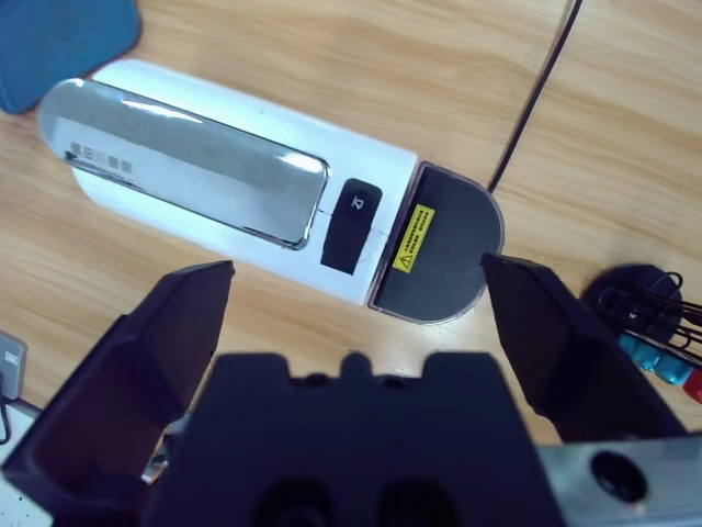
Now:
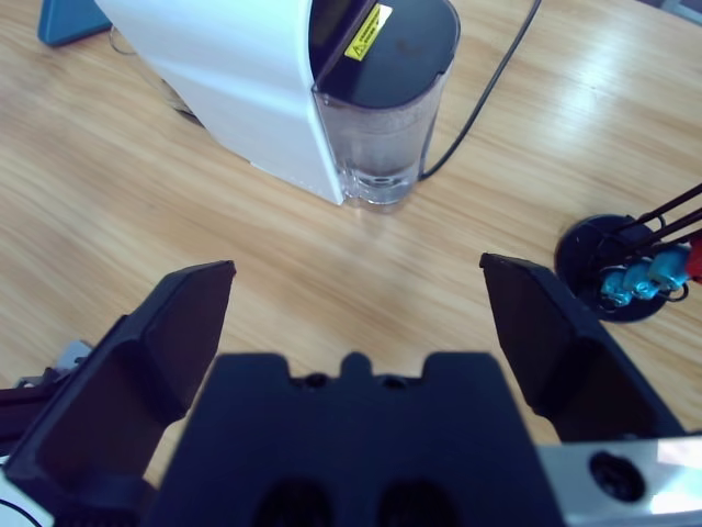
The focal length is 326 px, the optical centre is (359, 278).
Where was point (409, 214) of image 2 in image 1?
hidden
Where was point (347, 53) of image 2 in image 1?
[395, 265]
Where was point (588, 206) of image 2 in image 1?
[613, 255]
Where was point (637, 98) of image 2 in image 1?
[678, 122]
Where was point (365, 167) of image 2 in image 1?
hidden
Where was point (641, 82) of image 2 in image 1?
[684, 100]
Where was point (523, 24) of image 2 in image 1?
[558, 30]
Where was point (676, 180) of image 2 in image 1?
out of view
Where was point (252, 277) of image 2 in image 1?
[309, 347]
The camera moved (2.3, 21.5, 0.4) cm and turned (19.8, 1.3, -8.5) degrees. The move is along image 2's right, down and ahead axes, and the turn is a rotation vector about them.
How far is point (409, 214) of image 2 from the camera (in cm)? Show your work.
Match in image 1: hidden, so can't triangulate
Estimated depth ≈ 36.0 cm
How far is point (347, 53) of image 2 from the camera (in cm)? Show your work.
Match in image 1: (395, 265)
Lens distortion: small
Corrected for the turn = (395, 265) rotated by (-19.8, -1.3, 8.5) degrees = (382, 386)
Shift in y = 386 - 53 = 333 px
Pixels from centre = 386 - 278 = 108 px
Depth = (focal length × move down - pixels from centre × move ahead) / shift = (326 × 21.5 - 108 × 0.4) / 333 = (7009 - 43.2) / 333 = 6965.8 / 333 = 20.9 cm
